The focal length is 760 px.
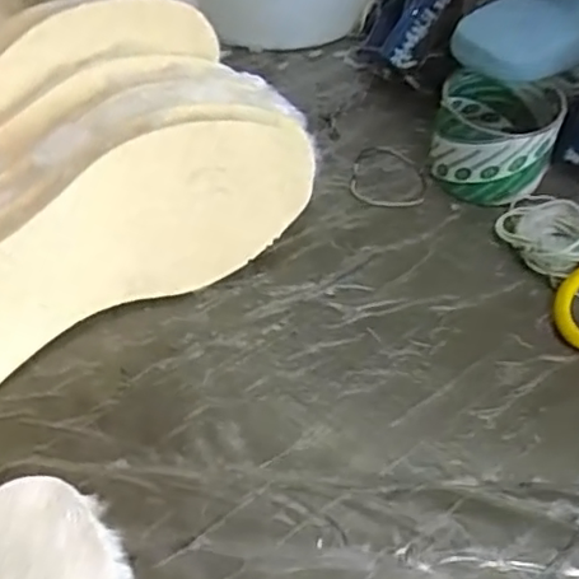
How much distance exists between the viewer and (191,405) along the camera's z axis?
423mm

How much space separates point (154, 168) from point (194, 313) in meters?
0.09

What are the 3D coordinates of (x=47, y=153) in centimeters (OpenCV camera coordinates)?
(-13.8, -7.7, 44.2)

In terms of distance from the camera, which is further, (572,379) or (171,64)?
(171,64)

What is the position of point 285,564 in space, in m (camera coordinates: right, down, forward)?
(-0.002, 0.134, 0.367)

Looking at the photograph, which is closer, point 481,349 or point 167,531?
point 167,531

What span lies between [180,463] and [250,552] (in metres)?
0.06

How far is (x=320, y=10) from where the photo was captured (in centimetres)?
75.8

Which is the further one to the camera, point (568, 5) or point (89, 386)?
point (568, 5)

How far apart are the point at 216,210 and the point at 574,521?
0.869 ft

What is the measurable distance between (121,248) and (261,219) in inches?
3.40

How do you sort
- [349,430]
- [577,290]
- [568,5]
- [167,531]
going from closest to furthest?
1. [167,531]
2. [349,430]
3. [577,290]
4. [568,5]

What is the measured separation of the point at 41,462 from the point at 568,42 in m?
0.42

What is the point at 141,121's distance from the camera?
0.45m

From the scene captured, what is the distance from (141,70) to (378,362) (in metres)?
0.24

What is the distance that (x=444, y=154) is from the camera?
0.52 metres

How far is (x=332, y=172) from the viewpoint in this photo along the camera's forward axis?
1.780ft

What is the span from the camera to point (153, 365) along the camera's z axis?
17.26 inches

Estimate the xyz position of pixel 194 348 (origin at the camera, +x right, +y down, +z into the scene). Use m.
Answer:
(-0.056, 0.034, 0.449)

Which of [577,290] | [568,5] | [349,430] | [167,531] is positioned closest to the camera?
[167,531]

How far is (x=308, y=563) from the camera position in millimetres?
367

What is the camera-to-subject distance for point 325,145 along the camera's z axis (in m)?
0.56

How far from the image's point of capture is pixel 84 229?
435mm
